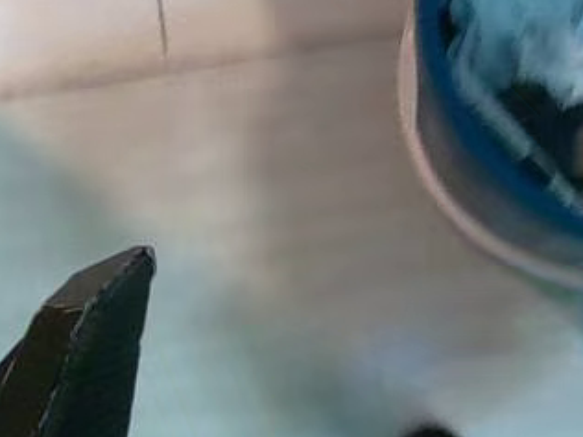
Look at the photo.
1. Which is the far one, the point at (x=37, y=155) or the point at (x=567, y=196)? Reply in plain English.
Between the point at (x=567, y=196) and the point at (x=37, y=155), the one that lies farther from the camera is the point at (x=37, y=155).
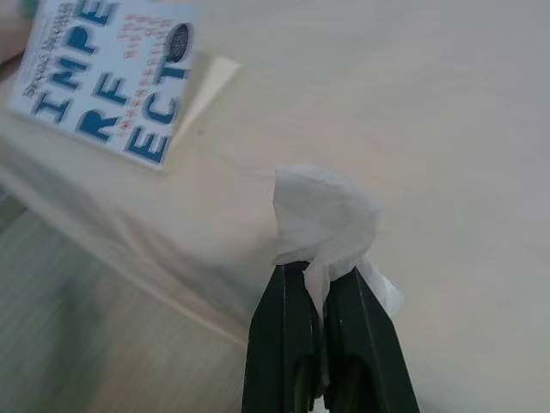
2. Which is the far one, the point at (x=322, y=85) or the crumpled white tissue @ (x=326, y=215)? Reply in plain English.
Between the crumpled white tissue @ (x=326, y=215) and the point at (x=322, y=85), the one that lies farther from the camera is the point at (x=322, y=85).
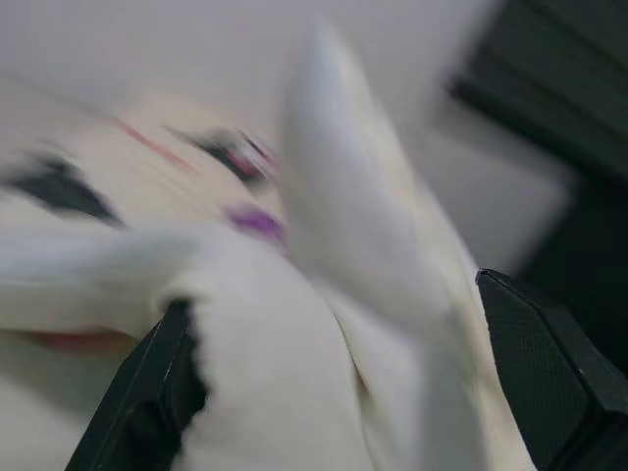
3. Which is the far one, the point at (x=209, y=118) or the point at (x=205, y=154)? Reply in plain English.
Between the point at (x=205, y=154) and the point at (x=209, y=118), the one that lies farther from the camera is the point at (x=209, y=118).
